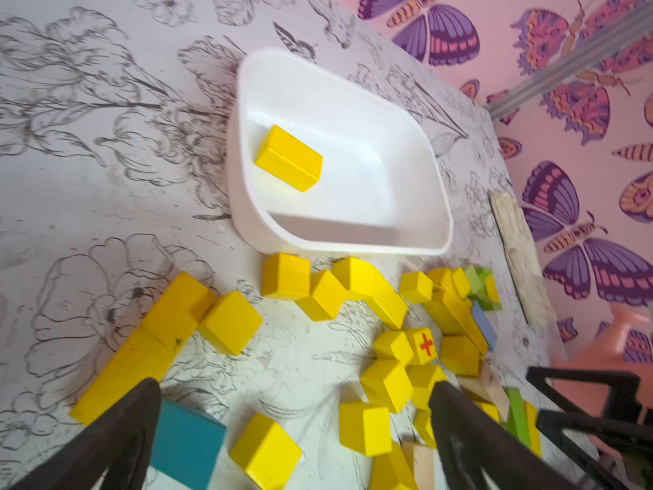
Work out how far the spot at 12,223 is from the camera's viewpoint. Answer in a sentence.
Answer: It's about 14.1 cm away.
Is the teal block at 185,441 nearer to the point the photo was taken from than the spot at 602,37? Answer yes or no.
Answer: Yes
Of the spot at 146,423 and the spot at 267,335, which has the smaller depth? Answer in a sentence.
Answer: The spot at 146,423 is the nearer one.
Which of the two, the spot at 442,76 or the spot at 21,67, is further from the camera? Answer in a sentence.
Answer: The farther one is the spot at 442,76.
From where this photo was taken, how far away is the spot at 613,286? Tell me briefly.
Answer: Close to 59.5 cm.
